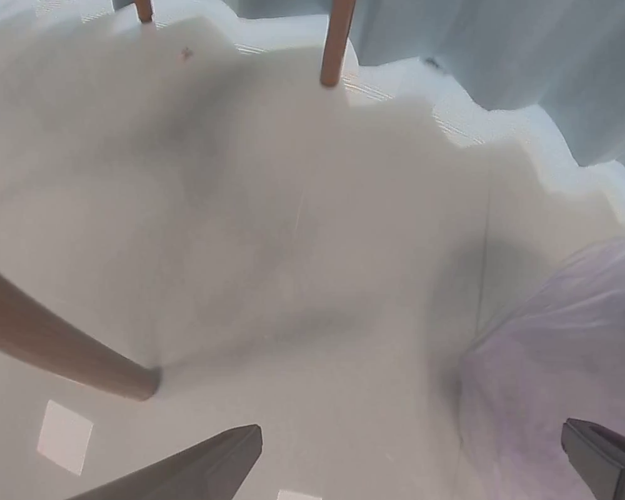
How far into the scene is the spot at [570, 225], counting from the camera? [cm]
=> 40.9 centimeters
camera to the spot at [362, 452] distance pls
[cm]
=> 27.0 centimeters
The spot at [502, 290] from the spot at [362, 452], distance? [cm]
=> 24.5 centimeters
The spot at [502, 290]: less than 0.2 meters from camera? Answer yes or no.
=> no
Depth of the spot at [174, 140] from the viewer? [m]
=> 0.381 meters
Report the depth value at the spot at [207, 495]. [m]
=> 0.071 meters
